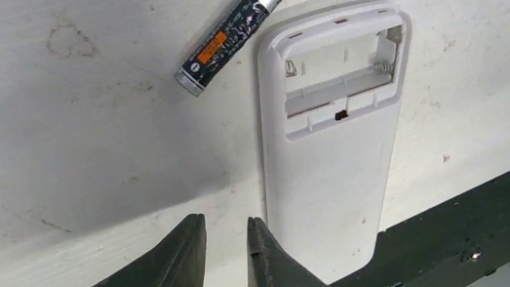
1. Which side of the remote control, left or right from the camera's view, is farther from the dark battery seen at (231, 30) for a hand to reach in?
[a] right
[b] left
[a]
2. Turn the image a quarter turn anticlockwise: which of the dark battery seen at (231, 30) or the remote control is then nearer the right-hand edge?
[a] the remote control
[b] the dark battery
[a]
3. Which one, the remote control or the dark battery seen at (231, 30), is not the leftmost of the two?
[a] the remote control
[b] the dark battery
[a]
